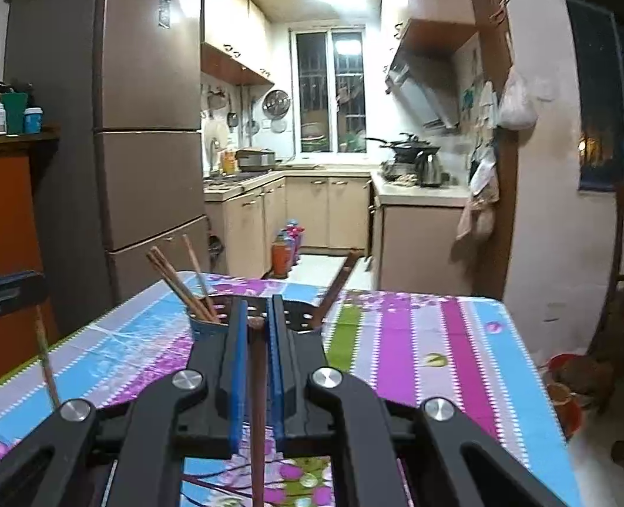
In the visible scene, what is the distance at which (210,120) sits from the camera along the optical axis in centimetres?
276.3

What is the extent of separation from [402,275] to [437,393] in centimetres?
141.1

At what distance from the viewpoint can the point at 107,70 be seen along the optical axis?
791mm

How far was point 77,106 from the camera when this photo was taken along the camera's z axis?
0.826 meters

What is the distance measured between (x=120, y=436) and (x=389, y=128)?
3.669 metres

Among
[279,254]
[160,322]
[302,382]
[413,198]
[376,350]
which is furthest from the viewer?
[279,254]

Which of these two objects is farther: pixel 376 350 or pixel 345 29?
pixel 345 29

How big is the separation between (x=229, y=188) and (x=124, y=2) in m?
1.291

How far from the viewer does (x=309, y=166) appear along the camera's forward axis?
10.850 ft

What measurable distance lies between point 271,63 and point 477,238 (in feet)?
8.972

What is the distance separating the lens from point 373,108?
134.33 inches

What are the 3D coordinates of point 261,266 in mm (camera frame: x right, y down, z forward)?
(-368, 95, 2613)

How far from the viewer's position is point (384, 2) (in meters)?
2.383

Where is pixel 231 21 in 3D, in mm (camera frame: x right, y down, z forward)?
(-530, -1670, 2166)

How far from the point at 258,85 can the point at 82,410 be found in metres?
3.771

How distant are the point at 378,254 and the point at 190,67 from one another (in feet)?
4.127

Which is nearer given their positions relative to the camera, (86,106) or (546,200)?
(86,106)

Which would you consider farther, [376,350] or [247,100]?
[247,100]

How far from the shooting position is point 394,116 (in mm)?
3351

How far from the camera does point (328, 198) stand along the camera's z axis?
3.205m

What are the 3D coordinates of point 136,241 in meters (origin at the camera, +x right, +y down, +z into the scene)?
(-0.542, -0.030, 1.027)

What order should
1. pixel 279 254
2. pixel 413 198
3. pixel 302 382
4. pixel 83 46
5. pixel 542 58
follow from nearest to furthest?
1. pixel 302 382
2. pixel 83 46
3. pixel 542 58
4. pixel 413 198
5. pixel 279 254

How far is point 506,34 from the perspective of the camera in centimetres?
115.6
